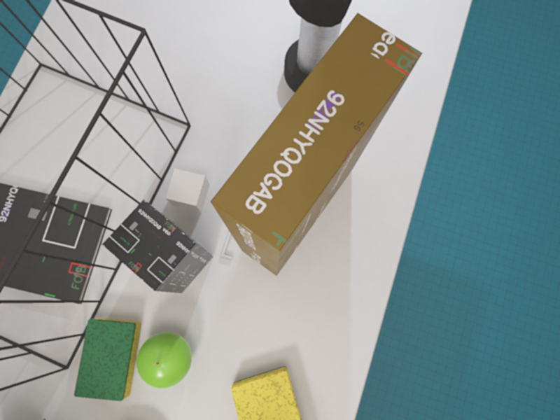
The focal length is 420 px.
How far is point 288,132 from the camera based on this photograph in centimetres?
29.6

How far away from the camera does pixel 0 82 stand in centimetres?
142.4

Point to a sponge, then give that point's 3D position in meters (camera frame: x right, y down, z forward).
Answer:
[108,359], at (-0.210, 0.183, 0.508)

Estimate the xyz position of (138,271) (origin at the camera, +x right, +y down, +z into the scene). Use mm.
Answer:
(-146, 64, 430)

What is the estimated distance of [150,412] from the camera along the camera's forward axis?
1.719ft

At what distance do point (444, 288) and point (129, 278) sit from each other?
1.04 meters

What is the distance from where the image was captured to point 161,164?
0.59m

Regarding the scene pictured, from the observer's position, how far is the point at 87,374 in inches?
19.85

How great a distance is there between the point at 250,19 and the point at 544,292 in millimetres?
1224

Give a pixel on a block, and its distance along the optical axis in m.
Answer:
(187,190), 0.543 m

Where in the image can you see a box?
[313, 143]

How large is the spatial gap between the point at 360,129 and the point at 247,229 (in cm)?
10.8

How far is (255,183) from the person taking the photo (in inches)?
11.31

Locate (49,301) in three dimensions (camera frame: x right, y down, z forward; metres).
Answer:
(-0.233, 0.092, 0.421)

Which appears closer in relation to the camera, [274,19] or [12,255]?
[12,255]

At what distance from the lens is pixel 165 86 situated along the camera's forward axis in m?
0.62

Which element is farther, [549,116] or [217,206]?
[549,116]

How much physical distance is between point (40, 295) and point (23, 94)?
0.29 metres

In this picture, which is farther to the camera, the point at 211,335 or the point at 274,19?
the point at 274,19

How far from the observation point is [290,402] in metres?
0.50
